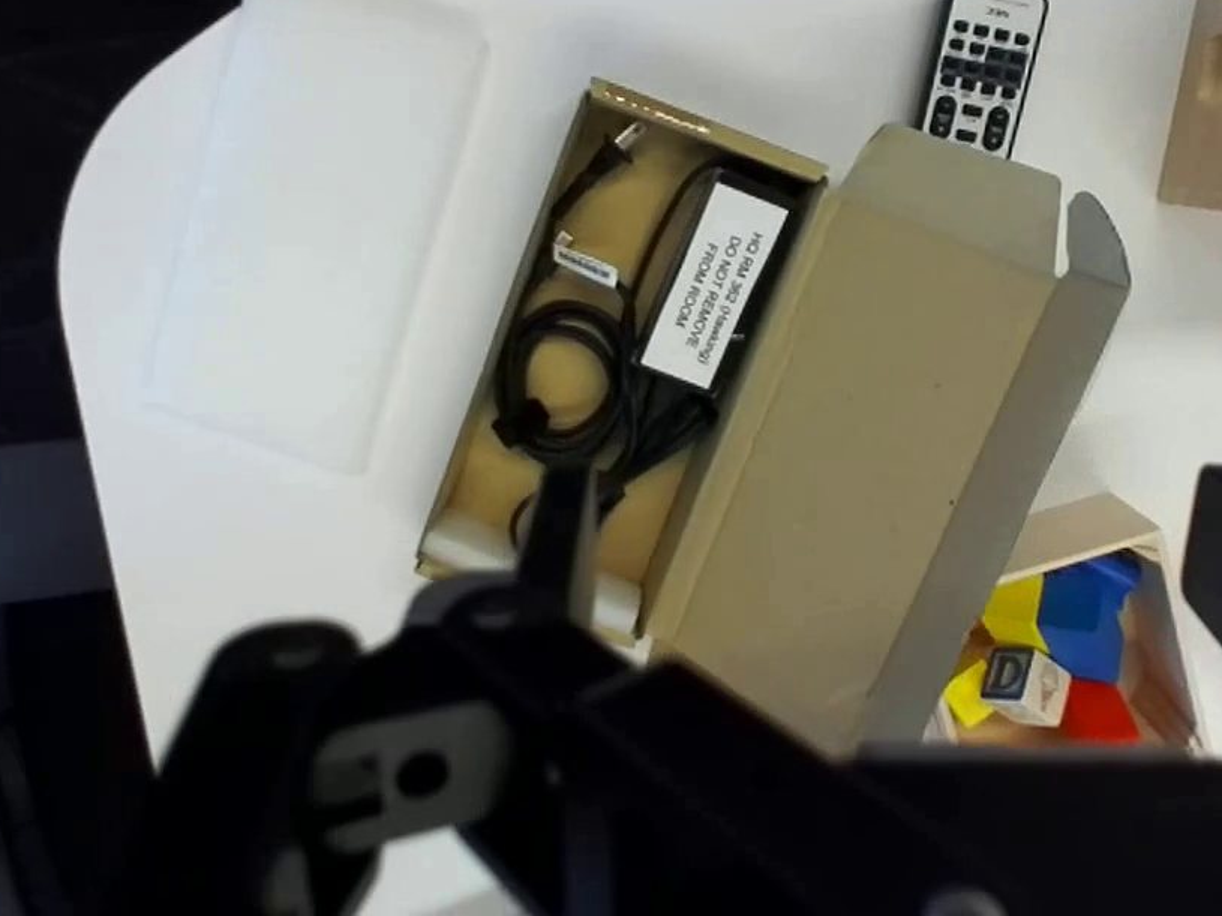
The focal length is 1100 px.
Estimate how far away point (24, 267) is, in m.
1.319
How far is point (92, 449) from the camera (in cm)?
58.8
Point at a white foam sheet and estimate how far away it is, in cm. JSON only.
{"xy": [314, 212], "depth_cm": 56.2}
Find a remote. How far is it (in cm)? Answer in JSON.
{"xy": [987, 63], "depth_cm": 54.3}
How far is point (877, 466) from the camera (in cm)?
50.2
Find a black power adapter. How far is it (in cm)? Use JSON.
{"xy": [717, 285], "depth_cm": 54.6}
